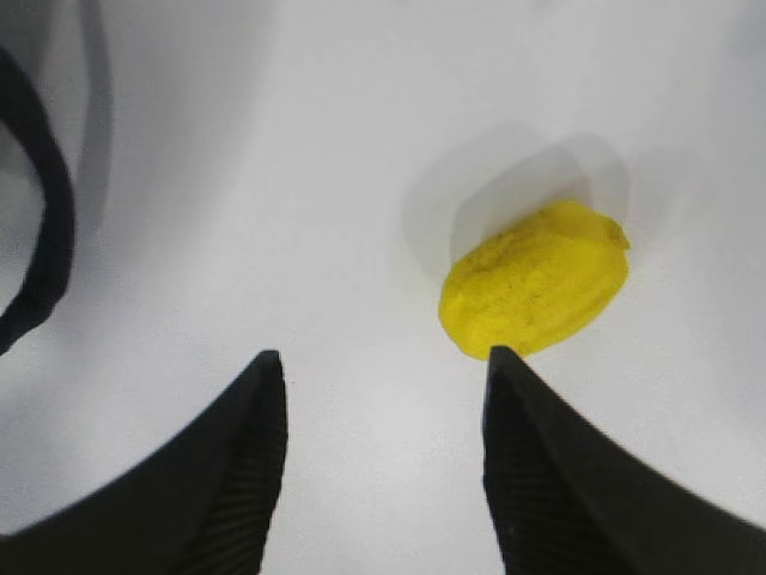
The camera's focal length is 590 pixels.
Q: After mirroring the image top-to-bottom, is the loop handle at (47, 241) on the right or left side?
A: left
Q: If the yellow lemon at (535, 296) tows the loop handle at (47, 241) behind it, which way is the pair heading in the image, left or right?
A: right
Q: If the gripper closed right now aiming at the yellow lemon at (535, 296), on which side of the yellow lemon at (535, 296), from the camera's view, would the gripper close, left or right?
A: left
